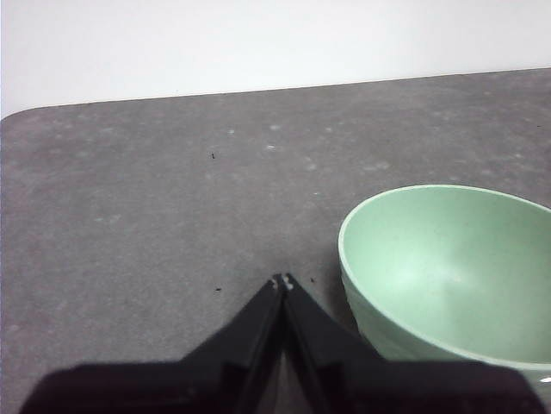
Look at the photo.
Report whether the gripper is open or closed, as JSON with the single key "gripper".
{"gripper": "closed"}
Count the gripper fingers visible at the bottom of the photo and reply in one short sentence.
There are two gripper fingers.
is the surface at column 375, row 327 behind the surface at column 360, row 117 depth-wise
No.
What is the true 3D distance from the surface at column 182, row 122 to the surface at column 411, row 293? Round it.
47cm.
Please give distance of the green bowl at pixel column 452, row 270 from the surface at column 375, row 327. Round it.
12cm.
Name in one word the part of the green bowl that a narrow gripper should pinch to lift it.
Rim
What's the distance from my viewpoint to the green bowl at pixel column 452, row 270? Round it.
28cm.
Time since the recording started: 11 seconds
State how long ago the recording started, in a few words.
11 seconds ago
